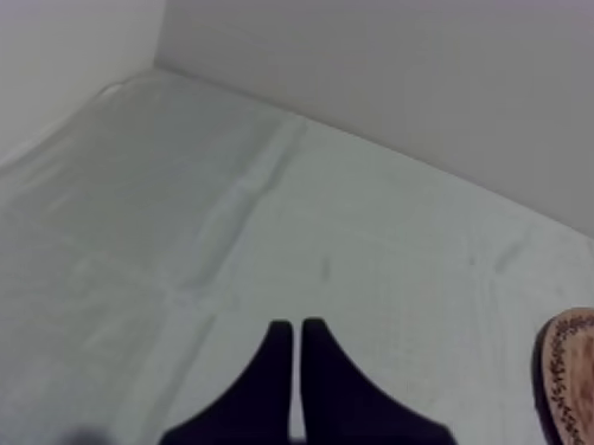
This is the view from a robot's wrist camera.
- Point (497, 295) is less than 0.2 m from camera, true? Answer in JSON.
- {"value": false}
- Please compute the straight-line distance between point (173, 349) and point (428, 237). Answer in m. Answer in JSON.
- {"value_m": 0.297}
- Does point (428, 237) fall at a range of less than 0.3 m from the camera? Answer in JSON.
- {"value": false}
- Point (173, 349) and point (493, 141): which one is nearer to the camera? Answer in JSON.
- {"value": "point (173, 349)"}
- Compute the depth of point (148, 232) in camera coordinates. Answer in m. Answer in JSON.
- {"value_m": 0.391}
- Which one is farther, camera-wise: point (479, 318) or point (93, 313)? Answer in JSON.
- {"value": "point (479, 318)"}
